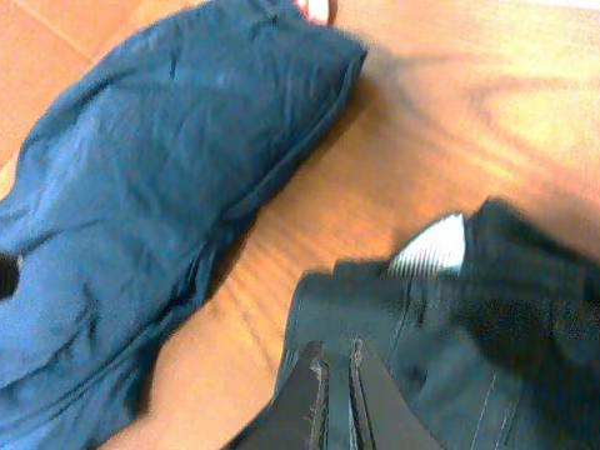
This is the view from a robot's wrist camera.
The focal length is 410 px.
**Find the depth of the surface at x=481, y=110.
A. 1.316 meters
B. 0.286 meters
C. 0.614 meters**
B

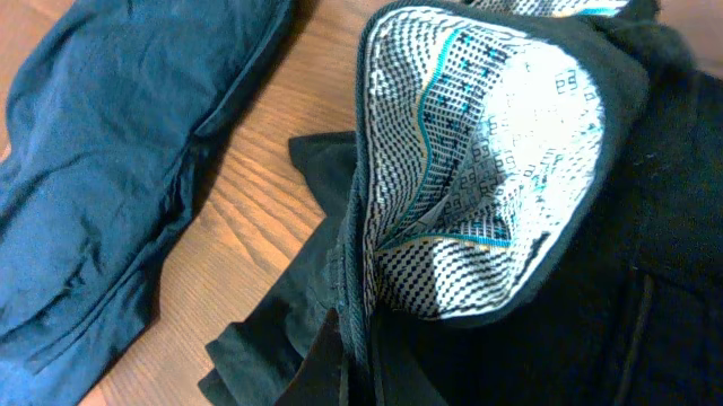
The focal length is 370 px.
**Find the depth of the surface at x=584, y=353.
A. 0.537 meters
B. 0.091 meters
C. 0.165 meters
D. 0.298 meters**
C

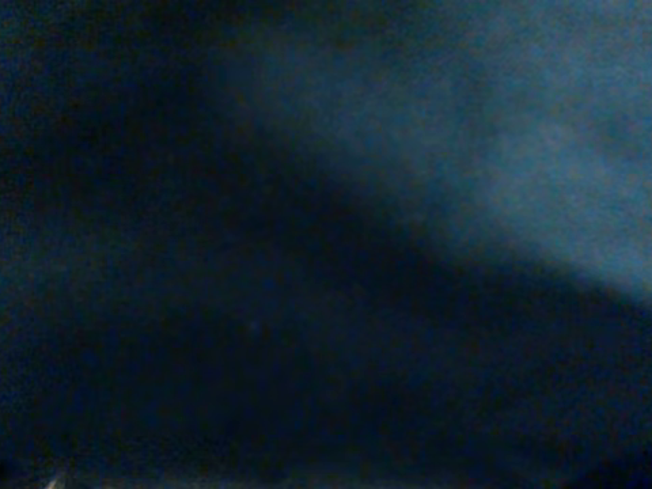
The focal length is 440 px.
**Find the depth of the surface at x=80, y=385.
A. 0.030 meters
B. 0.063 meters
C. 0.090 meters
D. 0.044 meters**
C

